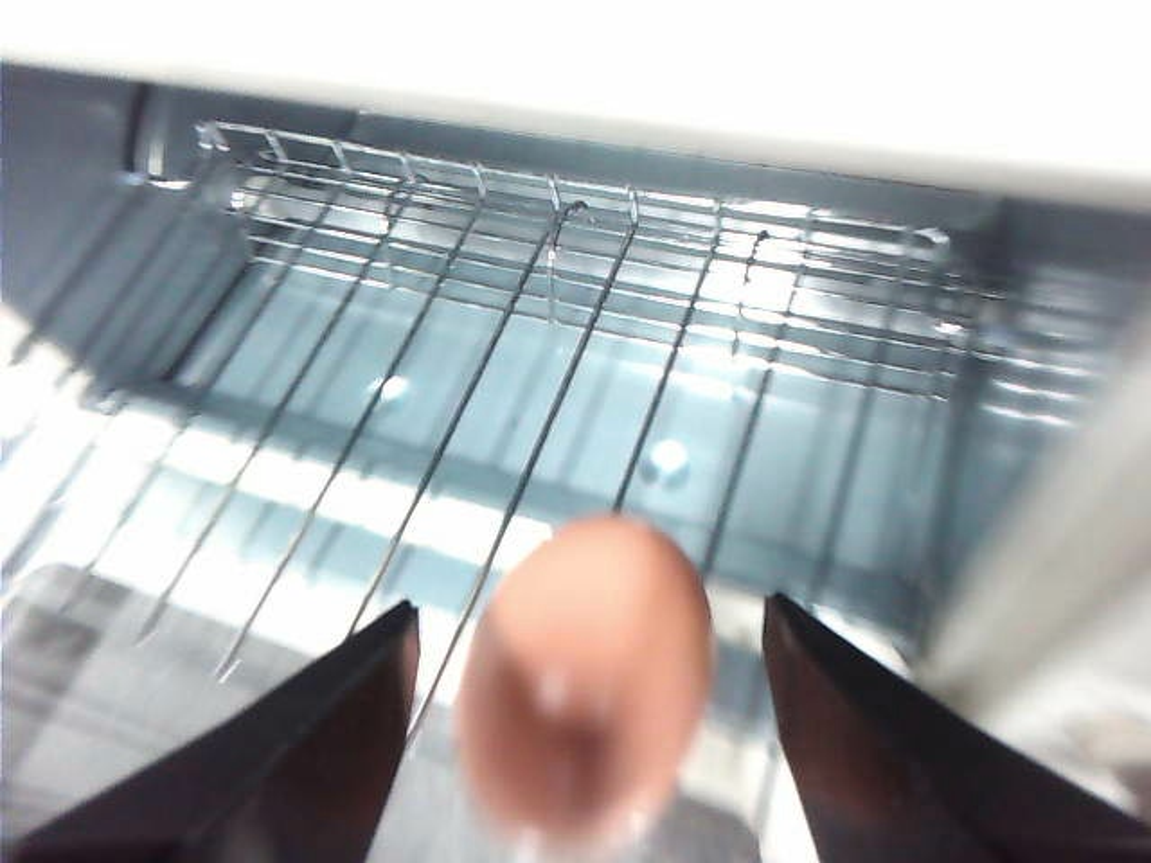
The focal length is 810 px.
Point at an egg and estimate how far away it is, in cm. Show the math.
Pixel: (585, 684)
Opposite edges: (470, 649), (702, 712)
Span in pixels = √((702 - 470)² + (712 - 649)²) = 240 px
True span ≈ 4.2 cm
Depth = focal length · true span / span in pixels = 810 · 4.2 / 240 = 14.2 cm
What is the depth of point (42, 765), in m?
0.253
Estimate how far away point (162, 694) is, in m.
0.259
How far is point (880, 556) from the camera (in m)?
0.242
